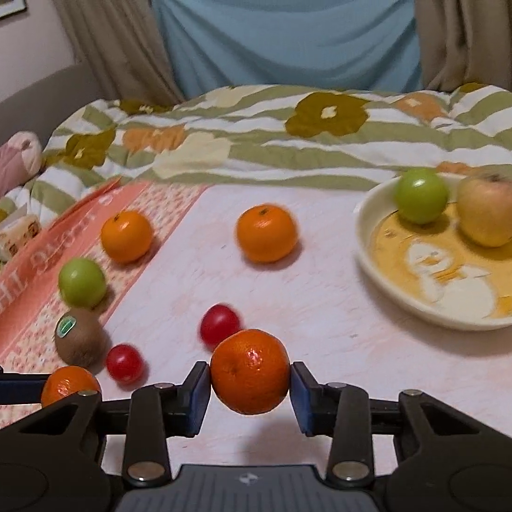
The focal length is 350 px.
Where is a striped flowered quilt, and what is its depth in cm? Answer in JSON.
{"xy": [274, 136], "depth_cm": 92.1}
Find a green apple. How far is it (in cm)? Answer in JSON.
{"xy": [422, 195], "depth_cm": 28.4}
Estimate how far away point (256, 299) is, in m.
0.298
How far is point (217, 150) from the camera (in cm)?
89.1
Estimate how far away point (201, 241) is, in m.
0.372
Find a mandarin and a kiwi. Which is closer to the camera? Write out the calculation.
Mandarin: at (251, 372), depth ≈ 13.2 cm
Kiwi: at (79, 338), depth ≈ 26.3 cm
Comparison: 13.2 < 26.3
Closer to the camera: mandarin
